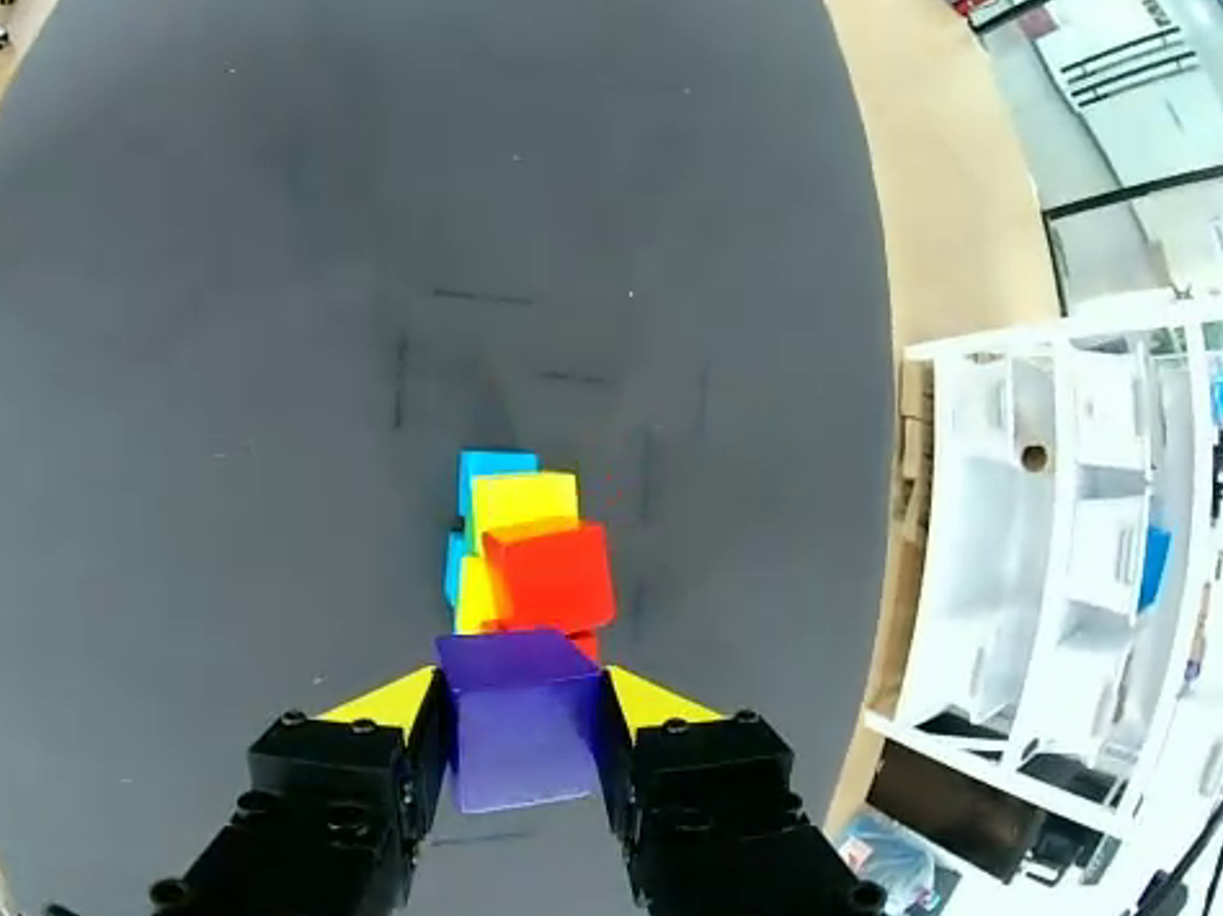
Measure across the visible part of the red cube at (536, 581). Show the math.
Physical size ≈ 3.3 cm
Endpoints: (497, 587), (609, 572)
Apparent size = √((609 - 497)² + (587 - 572)²) = 113 px
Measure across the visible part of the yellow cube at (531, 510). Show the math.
Physical size ≈ 3.4 cm
Endpoints: (472, 515), (575, 508)
Apparent size = √((575 - 472)² + (515 - 508)²) = 103 px
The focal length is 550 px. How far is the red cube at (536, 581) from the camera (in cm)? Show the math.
Distance = focal length · physical size / apparent size = 550 · 3.3 / 113 = 16.1 cm
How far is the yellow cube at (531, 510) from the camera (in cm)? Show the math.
Distance = focal length · physical size / apparent size = 550 · 3.4 / 103 = 18.2 cm
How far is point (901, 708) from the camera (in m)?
1.177
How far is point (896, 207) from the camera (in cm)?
127.4
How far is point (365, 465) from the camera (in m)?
0.245
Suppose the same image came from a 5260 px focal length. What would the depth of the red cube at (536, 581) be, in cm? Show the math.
Distance = focal length · physical size / apparent size = 5260 · 3.3 / 113 = 153.6 cm
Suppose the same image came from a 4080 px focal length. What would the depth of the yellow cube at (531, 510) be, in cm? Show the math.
Distance = focal length · physical size / apparent size = 4080 · 3.4 / 103 = 134.7 cm
